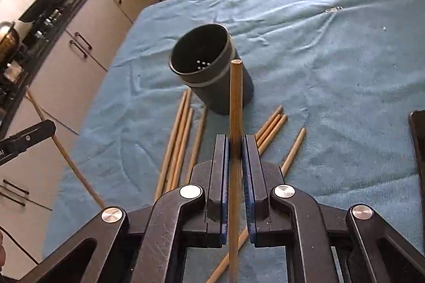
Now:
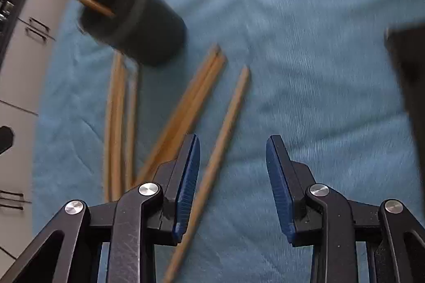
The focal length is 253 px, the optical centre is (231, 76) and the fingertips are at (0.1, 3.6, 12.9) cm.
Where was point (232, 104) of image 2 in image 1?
[289, 155]
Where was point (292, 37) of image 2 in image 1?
[340, 109]
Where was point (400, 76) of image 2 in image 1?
[416, 146]
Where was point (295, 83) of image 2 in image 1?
[339, 144]
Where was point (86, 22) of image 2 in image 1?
[179, 63]
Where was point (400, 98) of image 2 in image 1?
[414, 162]
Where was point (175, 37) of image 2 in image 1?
[246, 93]
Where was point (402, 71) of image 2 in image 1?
[417, 142]
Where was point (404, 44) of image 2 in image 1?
[419, 120]
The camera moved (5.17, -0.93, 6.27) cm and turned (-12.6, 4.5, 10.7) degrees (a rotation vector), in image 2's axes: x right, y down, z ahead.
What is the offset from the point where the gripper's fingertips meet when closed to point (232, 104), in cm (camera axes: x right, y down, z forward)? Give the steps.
In image 1: (289, 155)
Lens distortion: too large to triangulate
Depth by eye ≈ 22.4 cm
Right of the camera = (x − centre x) × depth ÷ focal length = (232 − 231) × 22.4 ÷ 253 = 0.1 cm
Down from the camera = (y − centre y) × depth ÷ focal length = (104 − 76) × 22.4 ÷ 253 = 2.5 cm
From the fingertips = (right, down, depth) − fingertips = (0.1, 2.5, 22.4) − (0.1, 3.6, 12.9) = (0.0, -1.1, 9.5) cm
Between the fingers? no
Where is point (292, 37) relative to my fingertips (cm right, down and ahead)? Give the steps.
In image 1: (340, 109)
Lens distortion: too large to triangulate
Depth by eye ≈ 22.6 cm
Right of the camera ≈ 5.6 cm
Down from the camera ≈ -3.6 cm
From the fingertips = (right, down, depth) − fingertips = (5.6, -3.6, 22.6) − (0.1, 3.6, 12.9) = (5.5, -7.2, 9.7) cm
Between the fingers? no
